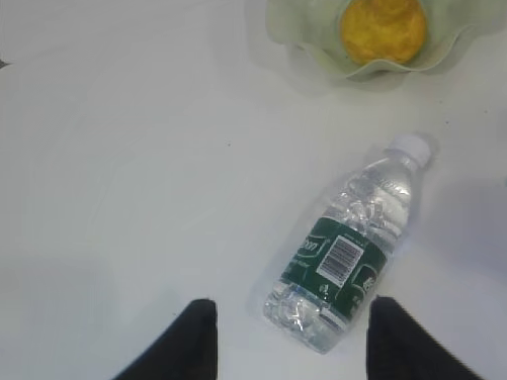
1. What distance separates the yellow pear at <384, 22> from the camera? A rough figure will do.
about 42 centimetres
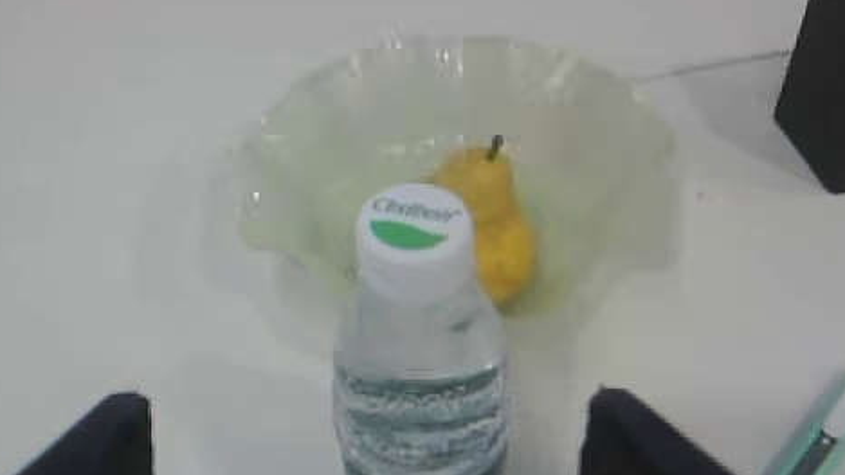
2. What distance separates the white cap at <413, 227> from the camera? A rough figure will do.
about 24 centimetres
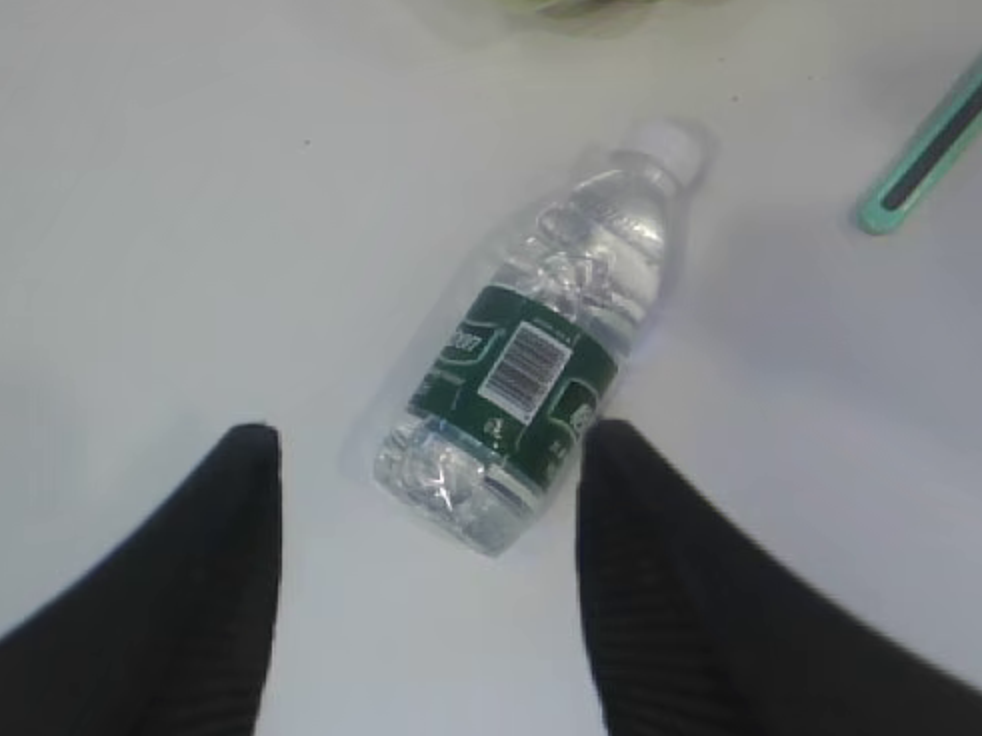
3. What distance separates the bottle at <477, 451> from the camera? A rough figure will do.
about 34 centimetres
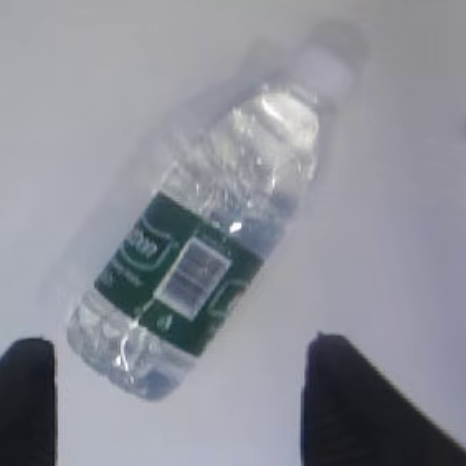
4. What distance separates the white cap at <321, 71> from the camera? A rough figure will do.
about 36 centimetres
